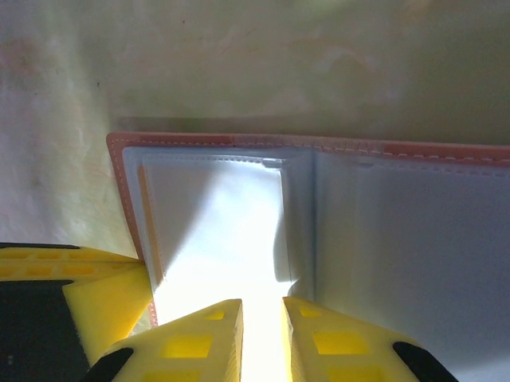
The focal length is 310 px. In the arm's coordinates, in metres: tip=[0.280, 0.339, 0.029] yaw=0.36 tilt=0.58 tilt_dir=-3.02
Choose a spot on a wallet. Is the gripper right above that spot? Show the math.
Wallet: at (358, 239)
Where the gripper would land: (268, 306)
Gap right in the picture ≈ 0.025 m
Gap up in the picture ≈ 0.028 m
Picture right, in the arm's axes = (cos(yaw), sin(yaw)) = (cos(0.36), sin(0.36)) = (0.936, 0.352)
Picture up, in the arm's axes = (-sin(yaw), cos(yaw)) = (-0.352, 0.936)
Move = gap right · picture right + gap up · picture up = 0.025 · (0.936, 0.352) + 0.028 · (-0.352, 0.936) = (0.014, 0.035) m
Target = tip + move = (0.280, 0.339) + (0.014, 0.035) = (0.294, 0.374) m
Length of the move = √(0.014² + 0.035²) = 0.038 m
Lined up (within 0.02 m)? 0.038 ≥ 0.02, so no
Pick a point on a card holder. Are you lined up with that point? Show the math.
Card holder: at (398, 239)
Where the gripper would land: (268, 306)
Gap right in the picture ≈ 0.034 m
Gap up in the picture ≈ 0.030 m
Picture right, in the arm's axes = (cos(yaw), sin(yaw)) = (cos(0.36), sin(0.36)) = (0.936, 0.352)
Picture up, in the arm's axes = (-sin(yaw), cos(yaw)) = (-0.352, 0.936)
Move = gap right · picture right + gap up · picture up = 0.034 · (0.936, 0.352) + 0.030 · (-0.352, 0.936) = (0.021, 0.040) m
Target = tip + move = (0.280, 0.339) + (0.021, 0.040) = (0.301, 0.379) m
Length of the move = √(0.021² + 0.040²) = 0.045 m
Lined up (within 0.02 m)? 0.045 ≥ 0.02, so no
